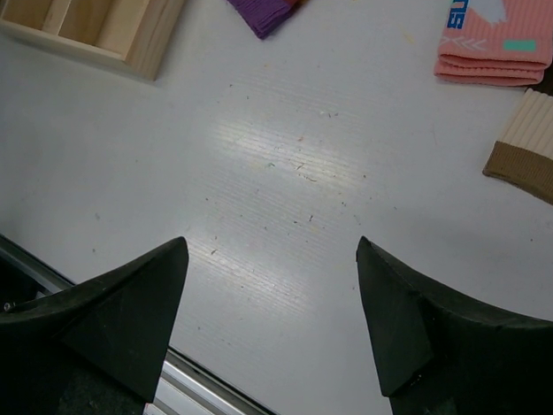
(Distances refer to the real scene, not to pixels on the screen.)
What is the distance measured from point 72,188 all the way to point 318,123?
1.048 ft

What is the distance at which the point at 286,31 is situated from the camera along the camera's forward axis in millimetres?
362

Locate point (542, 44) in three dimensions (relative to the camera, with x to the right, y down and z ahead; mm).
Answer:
(204, -125, 259)

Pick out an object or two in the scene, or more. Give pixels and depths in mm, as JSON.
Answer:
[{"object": "pink sock", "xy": [497, 39], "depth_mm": 273}]

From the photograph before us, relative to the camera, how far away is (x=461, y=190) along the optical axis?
290 millimetres

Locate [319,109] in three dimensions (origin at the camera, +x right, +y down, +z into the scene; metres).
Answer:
(0.043, -0.097, 0.340)

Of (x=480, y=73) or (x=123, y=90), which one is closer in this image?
(x=480, y=73)

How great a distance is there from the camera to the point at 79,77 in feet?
1.50

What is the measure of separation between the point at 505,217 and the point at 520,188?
2.6cm

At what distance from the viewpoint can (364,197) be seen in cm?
31.7

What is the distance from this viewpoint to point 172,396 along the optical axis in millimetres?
356

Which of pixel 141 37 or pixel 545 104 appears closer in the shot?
pixel 545 104

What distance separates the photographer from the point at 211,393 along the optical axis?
34.2 cm

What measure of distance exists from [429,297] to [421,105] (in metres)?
0.27

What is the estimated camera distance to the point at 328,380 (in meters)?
0.31

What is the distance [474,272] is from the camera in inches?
11.03

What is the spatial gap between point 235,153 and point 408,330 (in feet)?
0.99

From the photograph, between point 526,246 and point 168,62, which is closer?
point 526,246
